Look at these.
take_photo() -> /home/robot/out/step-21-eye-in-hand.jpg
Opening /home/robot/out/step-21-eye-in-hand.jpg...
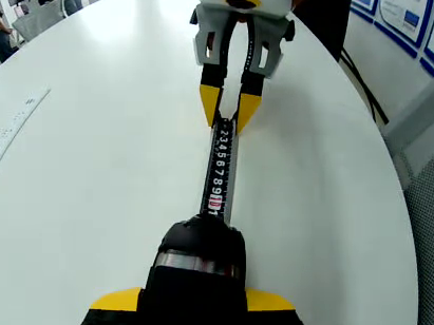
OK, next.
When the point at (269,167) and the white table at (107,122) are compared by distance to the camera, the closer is the point at (269,167).
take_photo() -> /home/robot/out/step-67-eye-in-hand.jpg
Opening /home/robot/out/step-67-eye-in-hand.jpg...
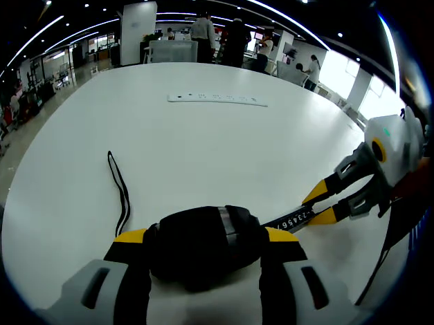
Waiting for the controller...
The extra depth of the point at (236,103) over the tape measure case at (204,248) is 30 cm.
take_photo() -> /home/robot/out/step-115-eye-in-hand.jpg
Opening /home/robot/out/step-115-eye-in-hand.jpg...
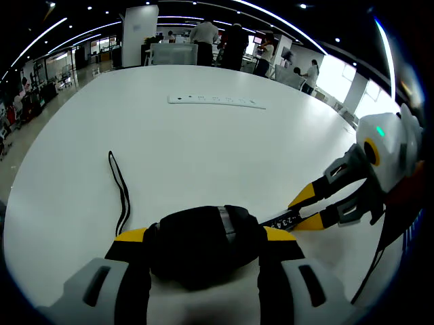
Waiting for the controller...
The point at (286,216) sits 16 cm from the camera.
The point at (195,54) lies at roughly 130 cm from the camera.
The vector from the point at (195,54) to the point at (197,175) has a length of 174 cm.
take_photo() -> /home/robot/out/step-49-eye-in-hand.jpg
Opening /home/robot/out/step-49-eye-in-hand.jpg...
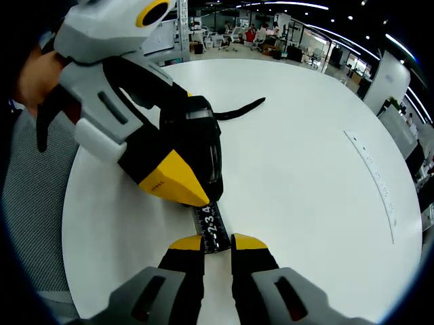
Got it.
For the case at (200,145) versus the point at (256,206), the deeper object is the point at (256,206).
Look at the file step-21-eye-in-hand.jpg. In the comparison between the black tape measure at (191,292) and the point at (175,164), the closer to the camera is the black tape measure at (191,292).
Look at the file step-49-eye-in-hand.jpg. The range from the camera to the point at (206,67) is 37 cm.
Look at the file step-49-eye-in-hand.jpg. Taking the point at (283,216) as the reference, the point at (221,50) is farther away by 307 cm.
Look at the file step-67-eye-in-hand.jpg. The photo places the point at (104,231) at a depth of 12 cm.
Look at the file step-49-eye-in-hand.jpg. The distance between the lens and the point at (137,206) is 14 cm.
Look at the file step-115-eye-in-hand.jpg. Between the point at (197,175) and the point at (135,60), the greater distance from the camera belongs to the point at (135,60).
